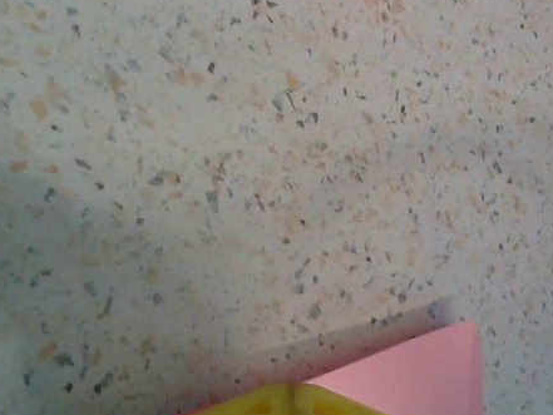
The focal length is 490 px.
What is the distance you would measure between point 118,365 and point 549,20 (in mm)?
186

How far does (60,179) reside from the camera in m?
0.085

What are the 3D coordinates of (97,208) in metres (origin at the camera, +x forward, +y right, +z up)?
(0.088, -0.032, 0.000)

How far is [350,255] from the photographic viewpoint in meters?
0.120

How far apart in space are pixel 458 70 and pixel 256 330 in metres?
0.100

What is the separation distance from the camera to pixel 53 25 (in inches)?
3.40

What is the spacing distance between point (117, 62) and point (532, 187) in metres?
0.141

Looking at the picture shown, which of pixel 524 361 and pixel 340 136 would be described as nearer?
pixel 340 136

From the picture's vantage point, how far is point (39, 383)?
3.17 inches

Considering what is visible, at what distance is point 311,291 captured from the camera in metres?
0.112

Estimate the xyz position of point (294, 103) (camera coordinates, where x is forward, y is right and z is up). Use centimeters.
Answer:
(11.4, 0.4, 2.4)

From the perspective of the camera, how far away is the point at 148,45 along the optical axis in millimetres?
96

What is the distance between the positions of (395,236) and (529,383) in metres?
0.080

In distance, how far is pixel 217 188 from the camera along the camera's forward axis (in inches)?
3.99

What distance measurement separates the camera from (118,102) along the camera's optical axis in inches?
3.60

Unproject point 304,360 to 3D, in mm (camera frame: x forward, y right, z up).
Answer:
(110, 6, -35)

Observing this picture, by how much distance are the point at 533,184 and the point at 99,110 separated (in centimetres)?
14.4

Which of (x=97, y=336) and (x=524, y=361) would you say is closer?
(x=97, y=336)

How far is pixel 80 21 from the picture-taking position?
89 mm

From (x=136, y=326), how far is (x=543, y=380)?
0.475ft

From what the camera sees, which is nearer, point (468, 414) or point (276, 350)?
point (276, 350)

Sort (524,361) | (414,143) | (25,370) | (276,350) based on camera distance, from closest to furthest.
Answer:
(25,370) → (276,350) → (414,143) → (524,361)

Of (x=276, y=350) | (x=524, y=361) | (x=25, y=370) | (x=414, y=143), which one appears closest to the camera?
(x=25, y=370)
